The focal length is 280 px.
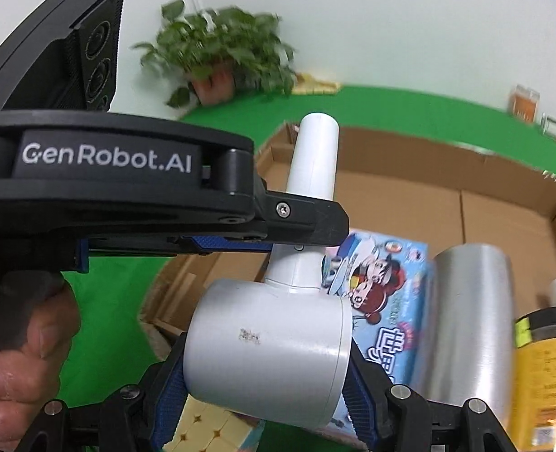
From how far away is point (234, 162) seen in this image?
0.064m

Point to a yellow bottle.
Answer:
(549, 370)

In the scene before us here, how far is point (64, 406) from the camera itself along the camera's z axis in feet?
0.174

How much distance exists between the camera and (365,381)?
7.7cm

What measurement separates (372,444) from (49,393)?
11.6cm

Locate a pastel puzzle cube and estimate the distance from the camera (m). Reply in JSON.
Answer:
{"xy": [214, 443], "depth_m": 0.141}

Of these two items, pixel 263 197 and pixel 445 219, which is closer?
pixel 263 197

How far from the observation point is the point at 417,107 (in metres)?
0.625

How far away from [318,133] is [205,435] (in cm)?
20.9

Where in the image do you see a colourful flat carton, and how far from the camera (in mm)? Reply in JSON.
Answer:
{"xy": [391, 311], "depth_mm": 209}

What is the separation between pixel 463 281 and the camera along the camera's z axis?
17.4 cm

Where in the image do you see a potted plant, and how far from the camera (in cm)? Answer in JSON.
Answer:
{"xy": [219, 53], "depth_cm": 68.2}

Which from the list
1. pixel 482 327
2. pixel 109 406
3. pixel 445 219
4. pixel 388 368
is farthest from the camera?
pixel 445 219

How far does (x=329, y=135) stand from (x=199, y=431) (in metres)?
0.211

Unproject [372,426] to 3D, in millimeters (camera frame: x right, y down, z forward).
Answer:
(28, 56, 60)

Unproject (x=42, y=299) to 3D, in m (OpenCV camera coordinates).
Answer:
(-0.084, 0.023, 0.070)

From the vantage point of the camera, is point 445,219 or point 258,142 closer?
point 445,219

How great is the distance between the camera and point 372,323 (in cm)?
20.6

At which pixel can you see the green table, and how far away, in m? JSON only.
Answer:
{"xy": [105, 311], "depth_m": 0.326}

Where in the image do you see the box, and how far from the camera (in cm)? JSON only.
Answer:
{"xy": [490, 221], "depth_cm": 29.5}

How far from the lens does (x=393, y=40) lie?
642mm

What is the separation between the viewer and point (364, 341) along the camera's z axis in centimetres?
19.7

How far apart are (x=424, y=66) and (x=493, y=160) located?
0.559m
